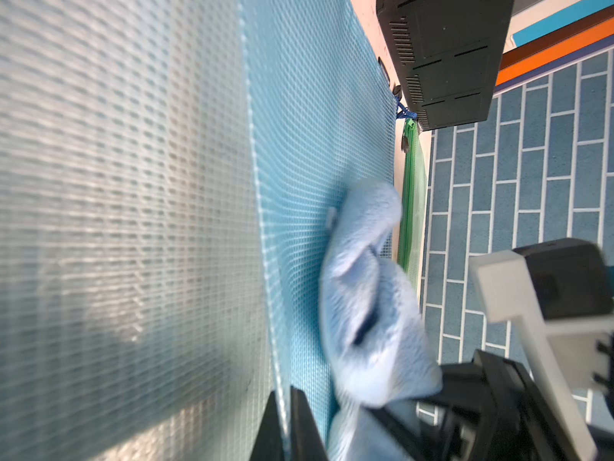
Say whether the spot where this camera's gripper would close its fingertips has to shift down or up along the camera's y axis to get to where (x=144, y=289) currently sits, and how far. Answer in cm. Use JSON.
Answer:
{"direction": "up", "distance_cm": 4.3}

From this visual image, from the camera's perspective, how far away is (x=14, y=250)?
0.04 meters

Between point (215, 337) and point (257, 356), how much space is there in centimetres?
2.5

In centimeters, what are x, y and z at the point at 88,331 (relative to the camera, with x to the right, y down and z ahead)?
(-4.5, 1.9, 4.8)

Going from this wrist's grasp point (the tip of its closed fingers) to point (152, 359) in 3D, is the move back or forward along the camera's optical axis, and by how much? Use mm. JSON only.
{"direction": "back", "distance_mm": 32}

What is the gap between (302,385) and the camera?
11.8cm

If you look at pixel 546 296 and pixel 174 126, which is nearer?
pixel 174 126

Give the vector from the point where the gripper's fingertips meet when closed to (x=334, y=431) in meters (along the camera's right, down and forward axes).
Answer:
(0.023, 0.054, 0.054)

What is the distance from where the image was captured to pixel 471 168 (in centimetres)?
65.2

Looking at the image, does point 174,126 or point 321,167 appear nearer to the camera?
point 174,126

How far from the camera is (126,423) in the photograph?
5.5cm

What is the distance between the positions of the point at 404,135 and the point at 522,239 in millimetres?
447

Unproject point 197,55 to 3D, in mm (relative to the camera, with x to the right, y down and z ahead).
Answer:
(-28, -41, 65)

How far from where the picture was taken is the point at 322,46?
0.13 m

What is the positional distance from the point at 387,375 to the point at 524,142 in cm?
68.8

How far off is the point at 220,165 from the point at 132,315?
0.04 metres

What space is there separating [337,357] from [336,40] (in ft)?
0.49

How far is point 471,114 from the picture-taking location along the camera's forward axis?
0.37 m

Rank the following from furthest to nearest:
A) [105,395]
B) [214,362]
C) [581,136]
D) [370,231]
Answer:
[581,136] → [370,231] → [214,362] → [105,395]

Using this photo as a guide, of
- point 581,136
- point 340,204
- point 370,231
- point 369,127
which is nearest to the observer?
point 370,231

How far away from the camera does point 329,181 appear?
0.461 ft

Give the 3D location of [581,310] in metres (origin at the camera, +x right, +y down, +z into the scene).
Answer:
(0.128, 0.035, 0.130)

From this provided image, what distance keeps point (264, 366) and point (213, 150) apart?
0.08m

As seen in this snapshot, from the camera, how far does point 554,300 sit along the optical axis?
5.28 inches

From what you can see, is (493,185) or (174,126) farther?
(493,185)

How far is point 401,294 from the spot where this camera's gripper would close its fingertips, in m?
0.07

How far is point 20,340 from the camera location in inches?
1.59
